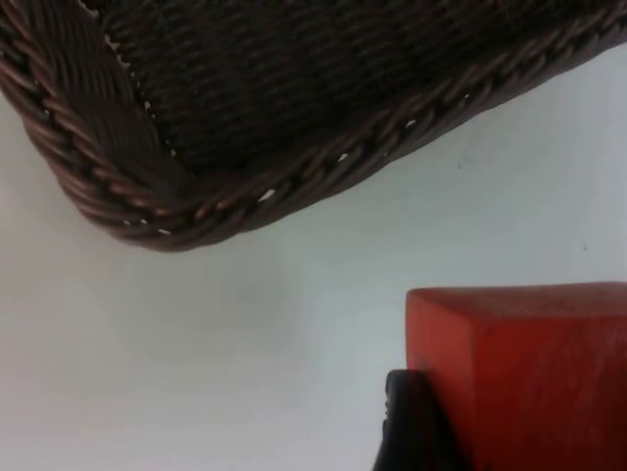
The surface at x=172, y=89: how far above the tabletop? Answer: 0.015 m
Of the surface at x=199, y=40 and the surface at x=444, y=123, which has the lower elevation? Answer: the surface at x=199, y=40
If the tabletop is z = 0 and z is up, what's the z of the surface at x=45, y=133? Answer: 0.073 m
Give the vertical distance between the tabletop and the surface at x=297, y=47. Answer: 0.015 m
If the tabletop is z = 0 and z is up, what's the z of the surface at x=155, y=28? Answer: 0.016 m
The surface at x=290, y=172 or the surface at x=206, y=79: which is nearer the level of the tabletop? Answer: the surface at x=206, y=79
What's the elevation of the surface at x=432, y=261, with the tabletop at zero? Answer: 0.000 m
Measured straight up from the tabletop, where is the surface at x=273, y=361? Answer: 0.000 m
